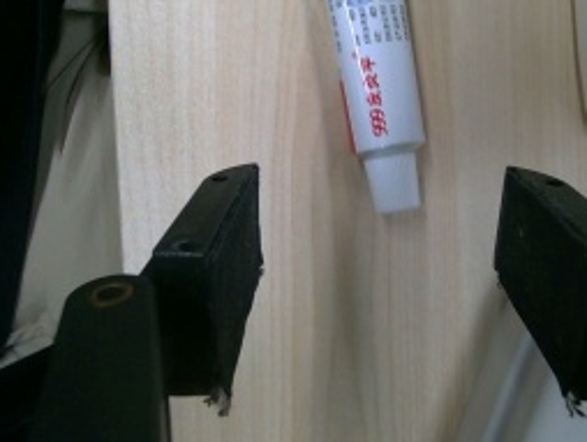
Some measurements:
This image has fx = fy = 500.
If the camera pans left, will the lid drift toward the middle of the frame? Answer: no
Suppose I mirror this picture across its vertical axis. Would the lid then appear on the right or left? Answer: left
